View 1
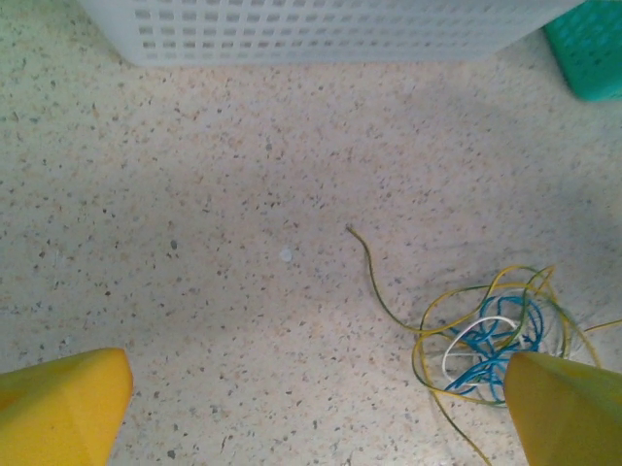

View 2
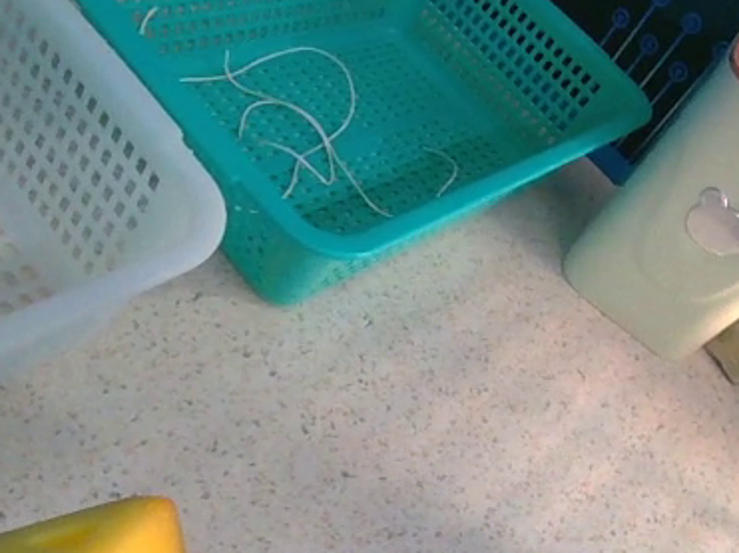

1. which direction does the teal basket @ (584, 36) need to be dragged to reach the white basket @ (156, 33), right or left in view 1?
Left
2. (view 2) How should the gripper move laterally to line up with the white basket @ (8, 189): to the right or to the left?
Left
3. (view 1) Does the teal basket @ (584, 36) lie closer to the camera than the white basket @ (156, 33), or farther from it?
Farther
